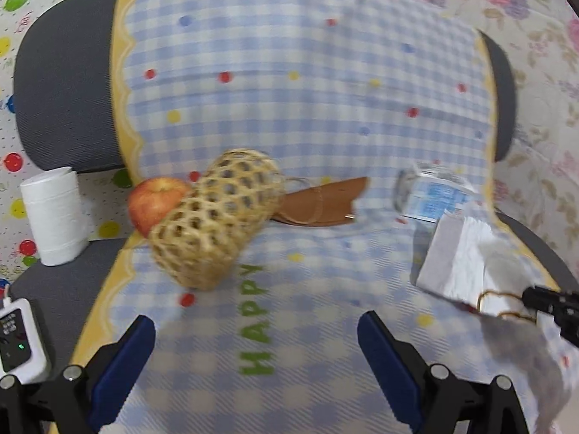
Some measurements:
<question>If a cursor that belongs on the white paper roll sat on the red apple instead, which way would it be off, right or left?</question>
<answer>Right.</answer>
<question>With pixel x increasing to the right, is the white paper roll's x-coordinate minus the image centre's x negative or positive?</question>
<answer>Negative.</answer>
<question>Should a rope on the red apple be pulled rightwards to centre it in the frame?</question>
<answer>Yes.</answer>
